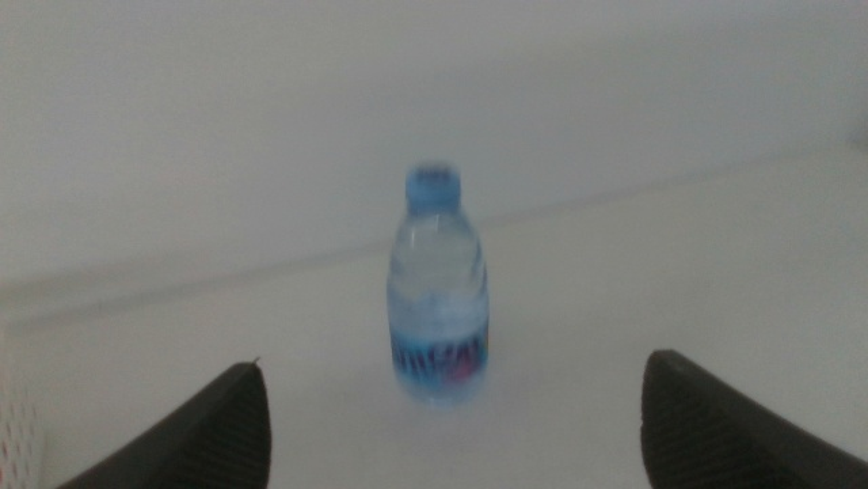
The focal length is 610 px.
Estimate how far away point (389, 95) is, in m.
0.516
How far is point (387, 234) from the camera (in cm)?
59.0
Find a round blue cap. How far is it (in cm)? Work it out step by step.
Pixel: (431, 177)
Endpoints: (406, 187), (460, 187)
Size in the image = 460 − 406 = 54 px
Physical size ≈ 3.1 cm
Depth = focal length × physical size / size in the image = 610 × 3.1 / 54 = 35.0 cm
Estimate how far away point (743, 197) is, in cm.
66.4
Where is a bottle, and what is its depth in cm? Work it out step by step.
Pixel: (431, 371)
Endpoints: (388, 284), (486, 284)
Size in the image = 486 − 388 = 98 px
Physical size ≈ 6.2 cm
Depth = focal length × physical size / size in the image = 610 × 6.2 / 98 = 38.6 cm
